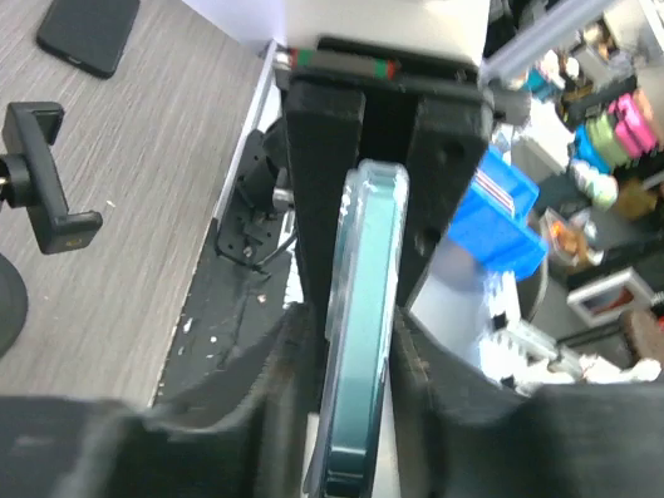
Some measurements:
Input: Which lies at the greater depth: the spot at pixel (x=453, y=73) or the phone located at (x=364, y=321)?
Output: the spot at pixel (x=453, y=73)
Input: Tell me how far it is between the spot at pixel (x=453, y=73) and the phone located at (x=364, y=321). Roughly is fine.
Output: 9 centimetres
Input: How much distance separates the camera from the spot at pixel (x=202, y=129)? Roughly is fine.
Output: 59 centimetres
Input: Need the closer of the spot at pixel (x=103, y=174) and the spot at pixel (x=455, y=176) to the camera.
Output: the spot at pixel (x=455, y=176)
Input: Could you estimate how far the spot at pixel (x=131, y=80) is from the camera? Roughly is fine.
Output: 56 centimetres
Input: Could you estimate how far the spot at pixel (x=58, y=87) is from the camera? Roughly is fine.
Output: 50 centimetres
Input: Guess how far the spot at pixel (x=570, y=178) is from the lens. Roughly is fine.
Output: 327 centimetres
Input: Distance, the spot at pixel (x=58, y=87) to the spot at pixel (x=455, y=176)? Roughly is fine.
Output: 49 centimetres
